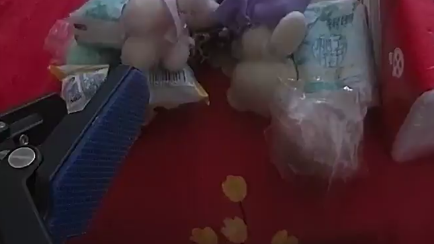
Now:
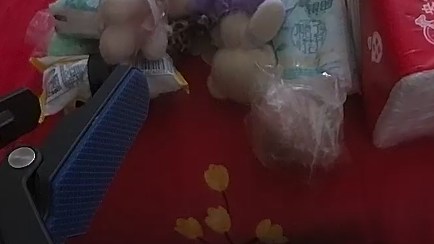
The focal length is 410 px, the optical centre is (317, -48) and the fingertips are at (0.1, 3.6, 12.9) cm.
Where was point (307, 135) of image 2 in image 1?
[327, 148]
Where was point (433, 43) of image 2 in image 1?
out of view
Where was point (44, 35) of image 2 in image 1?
[63, 43]
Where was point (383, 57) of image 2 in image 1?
[404, 73]
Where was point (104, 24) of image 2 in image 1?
[126, 35]
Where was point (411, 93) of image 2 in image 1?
[431, 108]
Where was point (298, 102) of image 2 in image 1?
[319, 116]
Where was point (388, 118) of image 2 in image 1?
[408, 132]
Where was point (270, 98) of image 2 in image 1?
[291, 111]
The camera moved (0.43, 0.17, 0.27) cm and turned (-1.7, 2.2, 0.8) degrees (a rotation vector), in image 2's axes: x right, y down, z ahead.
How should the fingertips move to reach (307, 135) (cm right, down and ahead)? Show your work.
Same point in image 1: (327, 148)
Lens distortion: too large to triangulate
Depth ≈ 19.3 cm
Right of the camera ≈ -0.5 cm
Down from the camera ≈ 9.3 cm
From the fingertips = (right, down, depth) - fingertips = (-0.5, 9.3, 19.3) - (0.1, 3.6, 12.9) = (-0.6, 5.7, 6.4) cm
Would closing now pinch that exact spot? no
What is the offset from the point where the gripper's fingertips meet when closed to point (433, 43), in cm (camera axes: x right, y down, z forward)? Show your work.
Same point in image 1: out of view, so can't triangulate
Depth ≈ 18.6 cm
Right of the camera ≈ 5.5 cm
Down from the camera ≈ 4.4 cm
From the fingertips = (right, down, depth) - fingertips = (5.5, 4.4, 18.6) - (0.1, 3.6, 12.9) = (5.4, 0.8, 5.7) cm
Would closing now pinch that exact spot? no
